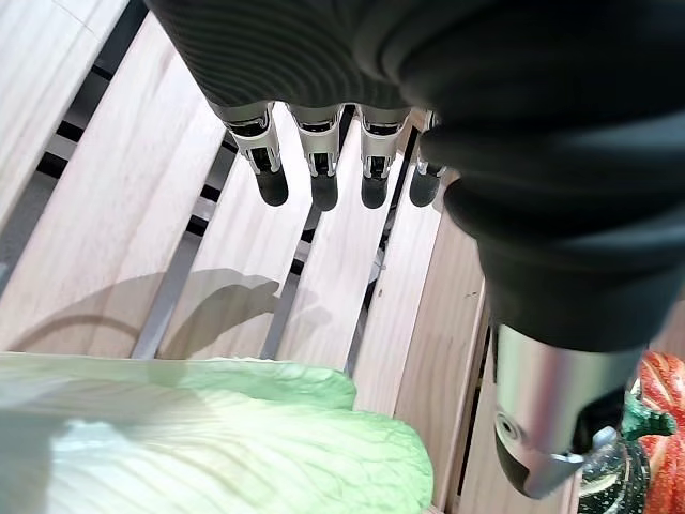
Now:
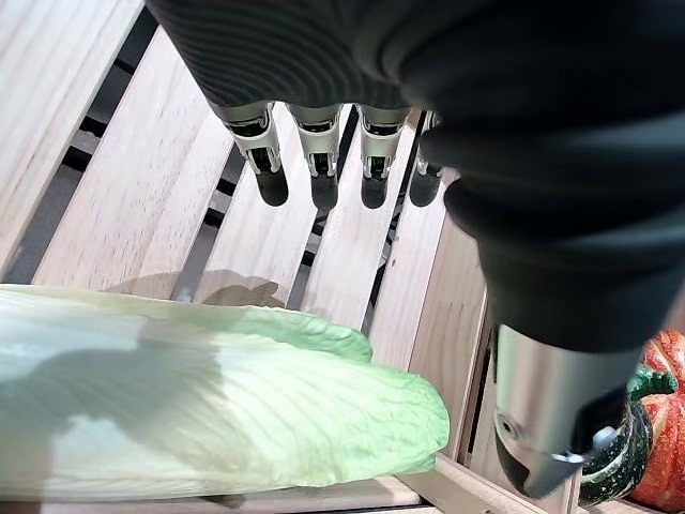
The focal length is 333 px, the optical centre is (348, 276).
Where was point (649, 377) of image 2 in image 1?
[646, 417]
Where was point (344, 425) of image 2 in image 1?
[314, 496]
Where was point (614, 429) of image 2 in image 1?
on the gripper
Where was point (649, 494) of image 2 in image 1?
out of view
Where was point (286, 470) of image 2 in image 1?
out of view
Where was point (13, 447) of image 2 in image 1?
out of view
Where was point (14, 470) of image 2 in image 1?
out of view
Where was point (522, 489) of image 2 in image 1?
on the gripper
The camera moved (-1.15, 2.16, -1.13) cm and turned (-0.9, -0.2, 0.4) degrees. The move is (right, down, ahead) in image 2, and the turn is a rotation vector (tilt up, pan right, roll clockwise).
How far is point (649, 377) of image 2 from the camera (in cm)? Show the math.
Match in image 1: (646, 417)
Lens distortion: small
Corrected for the turn = (646, 417) rotated by (0.9, 0.2, -0.4) degrees = (647, 409)
Shift in y = 409 − 377 = 32 px
Pixels from centre = 409 − 276 = 133 px
Depth = (focal length × move down − pixels from centre × move ahead) ÷ shift = (333 × 2.16 − 133 × (-1.13)) ÷ 32 = (719.28 − (-150.29)) ÷ 32 = 869.57 ÷ 32 = 27.2 cm
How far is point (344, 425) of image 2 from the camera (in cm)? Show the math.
Match in image 1: (314, 496)
Lens distortion: small
Corrected for the turn = (314, 496) rotated by (0.9, 0.2, -0.4) degrees = (317, 489)
Shift in y = 489 − 425 = 64 px
Pixels from centre = 489 − 276 = 213 px
Depth = (focal length × move down − pixels from centre × move ahead) ÷ shift = (333 × 2.16 − 213 × (-1.13)) ÷ 64 = (719.28 − (-240.69)) ÷ 64 = 959.97 ÷ 64 = 15.0 cm
